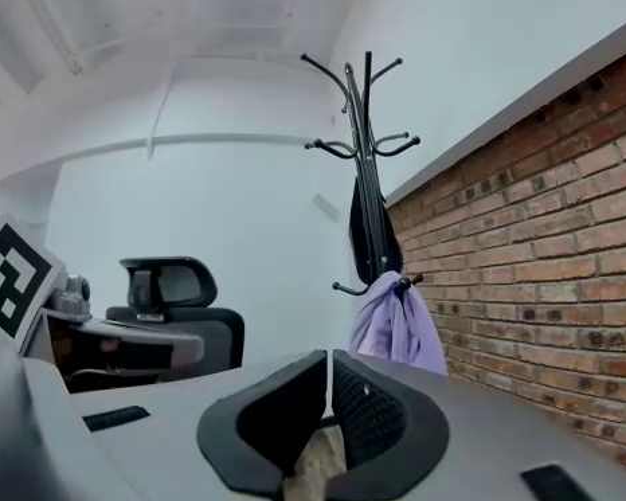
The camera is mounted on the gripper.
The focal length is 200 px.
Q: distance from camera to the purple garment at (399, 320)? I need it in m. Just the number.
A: 0.311
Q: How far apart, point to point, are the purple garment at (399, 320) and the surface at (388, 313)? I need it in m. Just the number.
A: 0.021
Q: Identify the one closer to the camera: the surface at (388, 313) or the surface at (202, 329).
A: surface at (388, 313)
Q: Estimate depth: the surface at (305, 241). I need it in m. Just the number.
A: 1.341
